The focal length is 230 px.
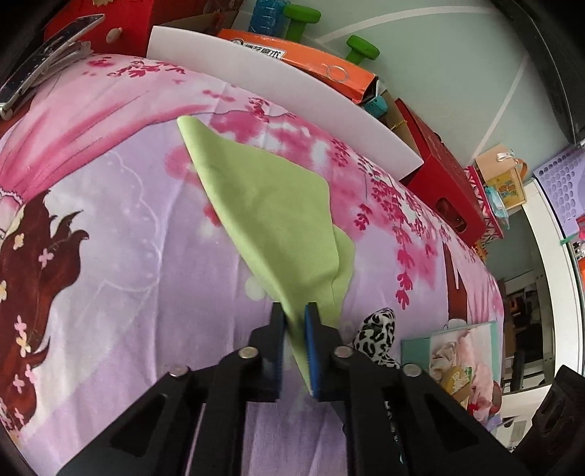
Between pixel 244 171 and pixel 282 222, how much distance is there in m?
0.043

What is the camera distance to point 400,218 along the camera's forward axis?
0.228 m

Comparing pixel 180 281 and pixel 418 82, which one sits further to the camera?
pixel 418 82

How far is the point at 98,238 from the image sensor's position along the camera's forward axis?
8.4cm

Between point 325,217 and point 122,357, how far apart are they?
158 mm

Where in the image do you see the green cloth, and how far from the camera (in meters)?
[271,205], 0.144 meters

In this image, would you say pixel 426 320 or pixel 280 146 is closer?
pixel 280 146

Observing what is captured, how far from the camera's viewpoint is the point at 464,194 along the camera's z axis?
1.180 feet

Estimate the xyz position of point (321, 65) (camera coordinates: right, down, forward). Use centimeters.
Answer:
(3.5, -21.6, 19.3)

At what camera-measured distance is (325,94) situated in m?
0.207

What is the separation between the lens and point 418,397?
5.1 centimetres

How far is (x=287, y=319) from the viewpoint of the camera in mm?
116

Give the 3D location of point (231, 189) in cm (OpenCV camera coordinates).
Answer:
(-3.6, -3.8, 13.1)

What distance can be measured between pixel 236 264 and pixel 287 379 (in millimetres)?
70

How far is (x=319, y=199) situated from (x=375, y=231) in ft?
0.212

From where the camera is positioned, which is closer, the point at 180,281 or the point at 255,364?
the point at 255,364

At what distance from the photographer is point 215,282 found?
0.363 ft

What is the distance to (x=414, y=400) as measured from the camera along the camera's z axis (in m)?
0.049
